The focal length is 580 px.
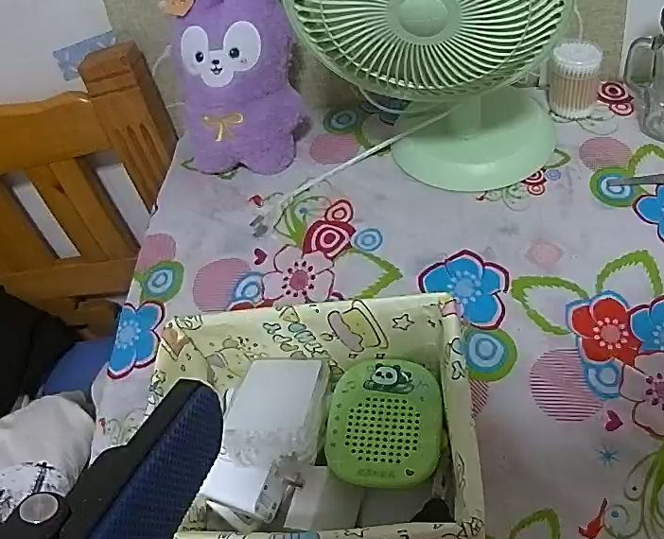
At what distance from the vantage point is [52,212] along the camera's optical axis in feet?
2.588

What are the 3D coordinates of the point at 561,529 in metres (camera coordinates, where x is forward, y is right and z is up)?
(0.336, 0.142, -0.176)

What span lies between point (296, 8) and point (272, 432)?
1.006ft

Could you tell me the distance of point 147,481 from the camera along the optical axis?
9.4 cm

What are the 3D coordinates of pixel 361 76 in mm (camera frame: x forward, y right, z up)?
(454, 21, 156)

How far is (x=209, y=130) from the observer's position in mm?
595

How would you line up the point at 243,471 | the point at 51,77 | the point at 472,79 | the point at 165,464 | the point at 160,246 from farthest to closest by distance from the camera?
the point at 51,77
the point at 160,246
the point at 472,79
the point at 243,471
the point at 165,464

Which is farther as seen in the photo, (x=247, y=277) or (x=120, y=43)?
(x=120, y=43)

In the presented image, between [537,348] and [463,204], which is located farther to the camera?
[463,204]

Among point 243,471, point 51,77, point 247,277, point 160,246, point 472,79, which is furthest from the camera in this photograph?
point 51,77

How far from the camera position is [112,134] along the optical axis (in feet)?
2.189

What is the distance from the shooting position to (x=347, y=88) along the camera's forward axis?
26.38 inches

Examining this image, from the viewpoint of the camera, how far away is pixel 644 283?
437mm

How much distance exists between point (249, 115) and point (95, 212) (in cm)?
33.8

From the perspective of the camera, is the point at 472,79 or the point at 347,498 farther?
the point at 472,79

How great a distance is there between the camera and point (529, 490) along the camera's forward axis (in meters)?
0.359

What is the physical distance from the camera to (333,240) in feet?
1.774

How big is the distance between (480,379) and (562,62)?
35.0cm

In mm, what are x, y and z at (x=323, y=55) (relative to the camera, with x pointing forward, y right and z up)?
(455, -12, 174)

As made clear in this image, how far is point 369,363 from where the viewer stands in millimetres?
396

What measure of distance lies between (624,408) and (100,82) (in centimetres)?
61.8

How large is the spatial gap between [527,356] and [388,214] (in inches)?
7.89

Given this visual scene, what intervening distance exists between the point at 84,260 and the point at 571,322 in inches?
28.89
